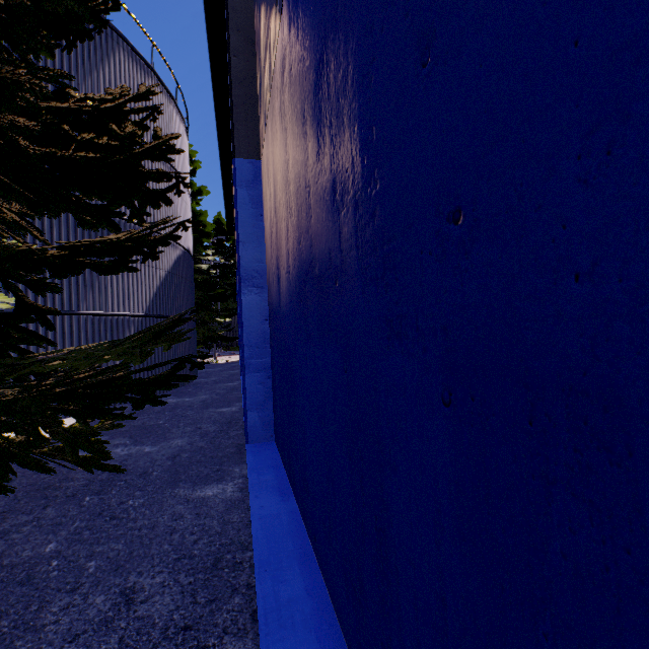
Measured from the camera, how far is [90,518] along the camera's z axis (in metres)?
3.59

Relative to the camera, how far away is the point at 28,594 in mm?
2537

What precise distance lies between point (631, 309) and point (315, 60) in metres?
2.32

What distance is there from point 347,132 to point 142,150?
2.10 meters

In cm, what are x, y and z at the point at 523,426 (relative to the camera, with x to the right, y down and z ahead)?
(40, 21, 65)

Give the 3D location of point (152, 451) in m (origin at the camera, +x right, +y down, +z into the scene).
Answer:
(-2.99, 2.21, 5.64)

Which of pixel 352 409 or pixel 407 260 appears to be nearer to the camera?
pixel 407 260

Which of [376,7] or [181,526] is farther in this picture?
[181,526]

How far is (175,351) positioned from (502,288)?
13.7 meters

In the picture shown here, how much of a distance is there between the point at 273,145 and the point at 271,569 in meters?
4.55

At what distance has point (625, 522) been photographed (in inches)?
19.2

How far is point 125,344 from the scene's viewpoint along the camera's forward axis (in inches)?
76.6

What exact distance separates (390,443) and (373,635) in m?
1.02

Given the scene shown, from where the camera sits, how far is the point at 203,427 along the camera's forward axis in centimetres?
701

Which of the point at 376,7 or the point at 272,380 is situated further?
the point at 272,380

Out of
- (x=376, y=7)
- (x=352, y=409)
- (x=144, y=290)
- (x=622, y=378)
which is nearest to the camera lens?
(x=622, y=378)

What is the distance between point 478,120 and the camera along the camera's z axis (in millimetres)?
737

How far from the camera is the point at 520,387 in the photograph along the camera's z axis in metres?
0.66

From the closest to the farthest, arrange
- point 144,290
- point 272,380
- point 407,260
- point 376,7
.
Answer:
point 407,260
point 376,7
point 272,380
point 144,290

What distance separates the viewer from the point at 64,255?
2775 millimetres

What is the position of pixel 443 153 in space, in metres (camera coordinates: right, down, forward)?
(0.32, -0.45, 0.86)

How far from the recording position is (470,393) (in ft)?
2.63

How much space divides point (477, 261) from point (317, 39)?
2.03 meters
